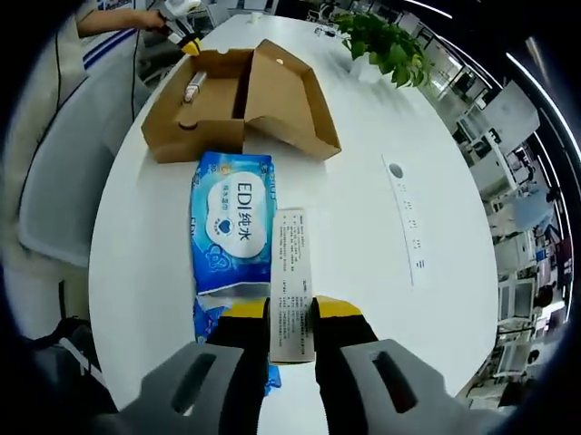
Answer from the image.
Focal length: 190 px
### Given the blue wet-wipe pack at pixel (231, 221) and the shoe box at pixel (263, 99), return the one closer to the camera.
The blue wet-wipe pack

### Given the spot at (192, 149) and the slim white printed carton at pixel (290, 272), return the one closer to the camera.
The slim white printed carton at pixel (290, 272)

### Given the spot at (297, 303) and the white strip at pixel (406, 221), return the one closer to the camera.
The spot at (297, 303)

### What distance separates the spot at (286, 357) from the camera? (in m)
About 0.085 m

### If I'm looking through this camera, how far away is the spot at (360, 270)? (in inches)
About 10.8 in

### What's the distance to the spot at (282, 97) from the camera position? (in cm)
About 31.0 cm

